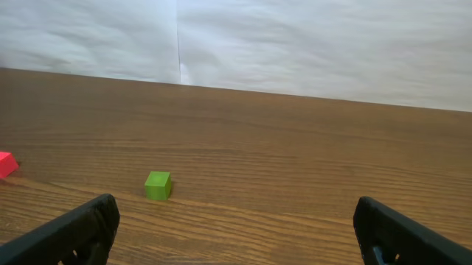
Which is closer to your fingertips, the pink cube located at <9, 165> or the small green plastic cube located at <158, 185>?
=> The small green plastic cube.
